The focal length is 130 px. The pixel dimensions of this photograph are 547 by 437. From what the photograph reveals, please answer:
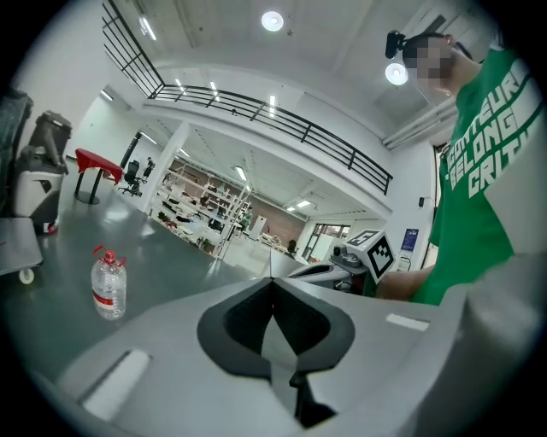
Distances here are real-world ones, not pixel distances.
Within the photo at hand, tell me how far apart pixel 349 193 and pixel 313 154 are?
1.109 meters

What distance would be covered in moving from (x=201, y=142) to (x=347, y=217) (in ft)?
19.424

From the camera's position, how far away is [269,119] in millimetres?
2605

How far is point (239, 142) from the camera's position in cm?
247.9

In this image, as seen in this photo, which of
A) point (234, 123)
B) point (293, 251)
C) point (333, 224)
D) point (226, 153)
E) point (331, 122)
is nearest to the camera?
point (234, 123)

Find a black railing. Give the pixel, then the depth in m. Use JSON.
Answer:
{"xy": [256, 111], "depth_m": 2.590}

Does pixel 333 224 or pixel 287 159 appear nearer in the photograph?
pixel 287 159

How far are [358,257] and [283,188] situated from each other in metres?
4.980

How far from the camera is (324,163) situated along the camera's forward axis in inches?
92.84

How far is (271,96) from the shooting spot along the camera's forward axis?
401.0 centimetres

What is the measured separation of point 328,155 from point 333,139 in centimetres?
52.3

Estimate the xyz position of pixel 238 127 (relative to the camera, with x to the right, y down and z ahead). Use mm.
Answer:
(-741, -1866, 2361)

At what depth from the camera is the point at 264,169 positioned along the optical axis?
4.077m

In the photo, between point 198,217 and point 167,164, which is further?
point 198,217

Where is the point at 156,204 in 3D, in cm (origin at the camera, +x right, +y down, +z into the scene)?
(-277.8, -26.6, 245.3)

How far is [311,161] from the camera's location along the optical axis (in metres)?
2.419

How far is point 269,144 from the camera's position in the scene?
238.7 centimetres

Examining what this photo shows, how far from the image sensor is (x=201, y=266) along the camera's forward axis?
188.0 cm
